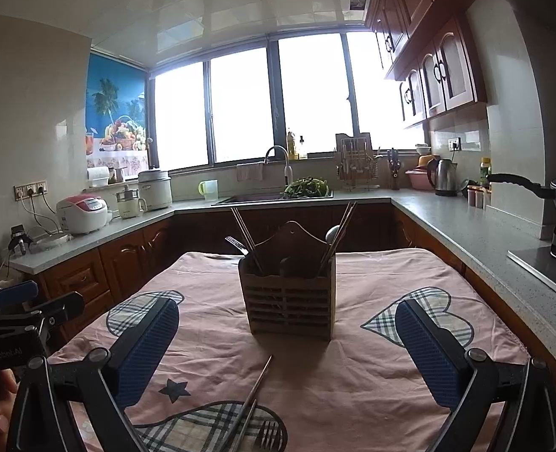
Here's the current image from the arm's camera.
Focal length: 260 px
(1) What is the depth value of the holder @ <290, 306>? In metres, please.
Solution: The camera sees the holder @ <290, 306> at a depth of 0.40 m.
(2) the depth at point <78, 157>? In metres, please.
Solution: The picture puts point <78, 157> at a depth of 1.43 m.
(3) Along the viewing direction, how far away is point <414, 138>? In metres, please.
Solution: Point <414, 138> has a depth from the camera of 1.96 m.
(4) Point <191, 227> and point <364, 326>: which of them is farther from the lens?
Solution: As for point <191, 227> and point <364, 326>, the farther away is point <191, 227>.
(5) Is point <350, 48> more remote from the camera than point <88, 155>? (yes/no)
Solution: Yes.
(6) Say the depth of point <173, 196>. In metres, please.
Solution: From the viewpoint of this photo, point <173, 196> is 2.37 m away.
